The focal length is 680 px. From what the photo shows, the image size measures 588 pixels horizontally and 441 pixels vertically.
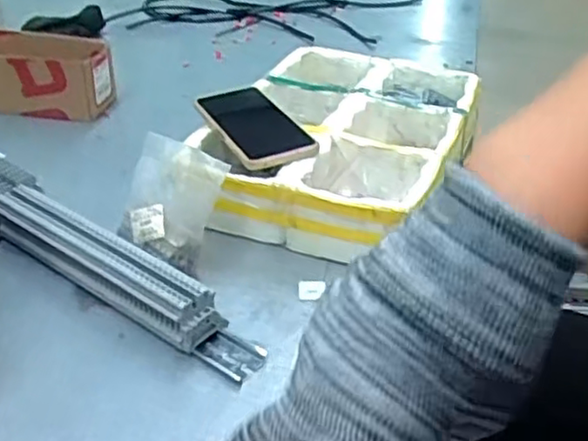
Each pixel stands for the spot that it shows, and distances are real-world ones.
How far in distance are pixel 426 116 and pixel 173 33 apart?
578mm

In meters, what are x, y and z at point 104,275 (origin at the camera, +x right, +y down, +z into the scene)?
(-0.156, 0.045, 0.572)

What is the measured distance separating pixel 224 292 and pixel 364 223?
14.0 cm

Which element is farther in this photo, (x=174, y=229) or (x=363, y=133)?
(x=363, y=133)

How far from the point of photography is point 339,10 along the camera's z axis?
125.8cm

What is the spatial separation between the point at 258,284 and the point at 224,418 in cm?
14.9

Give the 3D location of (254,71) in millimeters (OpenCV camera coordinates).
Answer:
(-59, -229, 1058)

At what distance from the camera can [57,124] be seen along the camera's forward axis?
896 millimetres

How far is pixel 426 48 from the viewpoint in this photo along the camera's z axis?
3.693 feet

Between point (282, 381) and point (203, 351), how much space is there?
0.228 feet

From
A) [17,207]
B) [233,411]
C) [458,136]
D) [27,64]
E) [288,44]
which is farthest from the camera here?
[288,44]

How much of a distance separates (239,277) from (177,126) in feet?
1.128

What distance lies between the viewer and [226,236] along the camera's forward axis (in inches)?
27.08

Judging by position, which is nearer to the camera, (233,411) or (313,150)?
(233,411)

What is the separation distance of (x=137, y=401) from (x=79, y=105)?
0.487m

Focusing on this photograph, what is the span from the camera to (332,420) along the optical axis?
0.221m

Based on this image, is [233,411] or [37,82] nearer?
[233,411]

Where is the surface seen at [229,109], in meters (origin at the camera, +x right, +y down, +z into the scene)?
(-0.067, -0.116, 0.720)

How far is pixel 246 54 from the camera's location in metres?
1.102

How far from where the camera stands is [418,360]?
0.221 metres

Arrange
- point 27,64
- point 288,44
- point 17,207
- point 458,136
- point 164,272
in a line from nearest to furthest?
point 164,272 → point 17,207 → point 458,136 → point 27,64 → point 288,44

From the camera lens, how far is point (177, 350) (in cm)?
55.0

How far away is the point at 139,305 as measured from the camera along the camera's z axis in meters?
0.562
